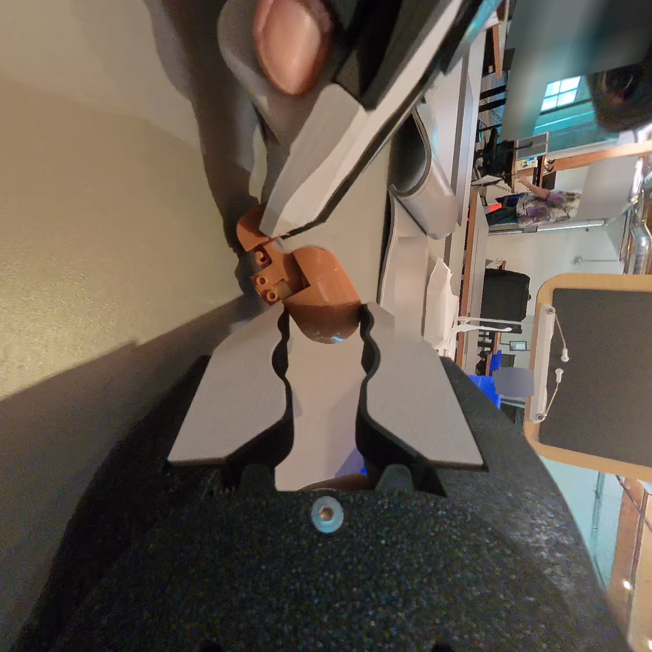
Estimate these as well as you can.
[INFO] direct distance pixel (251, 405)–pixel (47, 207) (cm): 8.0
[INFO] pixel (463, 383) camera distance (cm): 8.3
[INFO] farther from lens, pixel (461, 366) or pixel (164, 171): pixel (461, 366)
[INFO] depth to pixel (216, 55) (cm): 11.3
